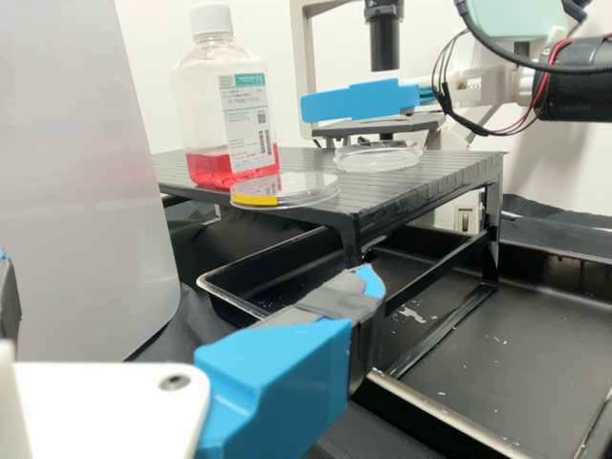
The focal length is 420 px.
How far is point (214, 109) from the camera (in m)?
0.385
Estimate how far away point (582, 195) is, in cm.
69.5
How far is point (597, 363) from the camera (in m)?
0.349
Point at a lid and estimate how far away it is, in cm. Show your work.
Pixel: (208, 16)
Opposite edges: (190, 18), (230, 15)
Apparent size = sqrt((230 - 190)^2 + (18 - 15)^2) = 40 px
True size: about 3.6 cm
Depth = focal length * true size / apparent size = 420 * 3.6 / 40 = 37.8 cm
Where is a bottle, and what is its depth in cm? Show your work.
Pixel: (220, 80)
Opposite edges: (175, 100), (266, 86)
Apparent size = sqrt((266 - 175)^2 + (100 - 86)^2) = 92 px
True size: about 8.6 cm
Depth = focal length * true size / apparent size = 420 * 8.6 / 92 = 39.3 cm
